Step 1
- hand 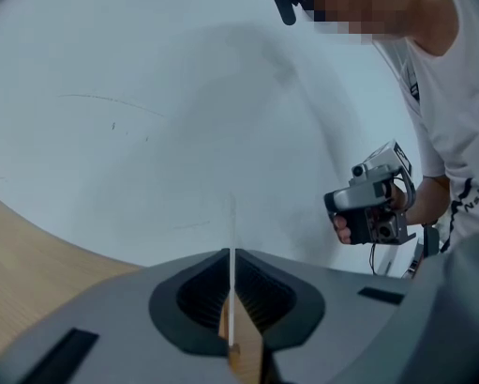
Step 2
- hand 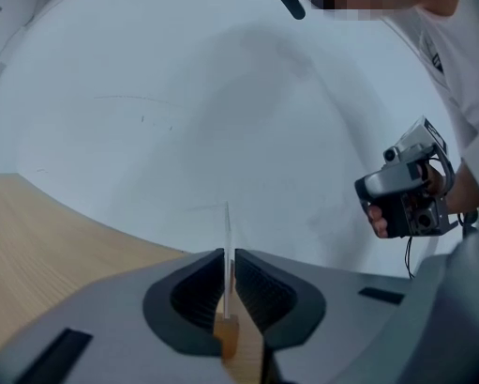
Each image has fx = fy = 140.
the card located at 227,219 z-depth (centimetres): 28.6
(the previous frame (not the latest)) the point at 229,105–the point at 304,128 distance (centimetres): 19.9
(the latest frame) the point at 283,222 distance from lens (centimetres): 30.4
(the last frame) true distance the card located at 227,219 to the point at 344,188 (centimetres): 29.8
